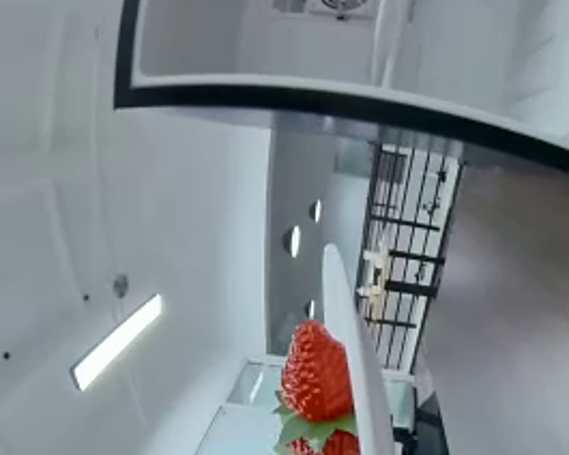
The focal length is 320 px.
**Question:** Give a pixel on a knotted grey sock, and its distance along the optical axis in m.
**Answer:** not visible

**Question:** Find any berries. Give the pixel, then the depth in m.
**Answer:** column 314, row 389, 0.121 m

